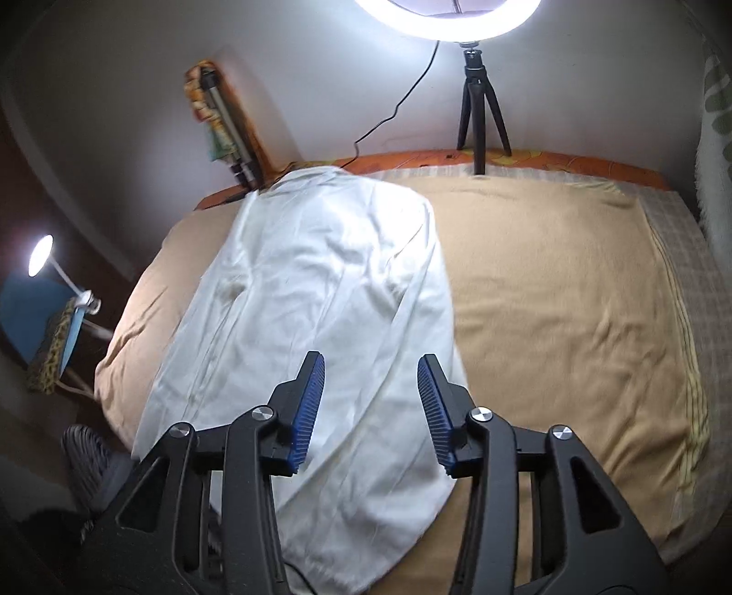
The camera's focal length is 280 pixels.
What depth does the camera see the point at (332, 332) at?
About 29.5 centimeters from the camera.

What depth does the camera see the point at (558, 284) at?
About 25.3 centimeters from the camera.

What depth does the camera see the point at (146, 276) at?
About 55.5 centimeters from the camera.

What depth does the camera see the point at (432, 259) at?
About 31.2 centimeters from the camera.

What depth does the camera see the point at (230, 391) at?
About 28.7 centimeters from the camera.

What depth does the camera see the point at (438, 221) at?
About 35.7 centimeters from the camera.

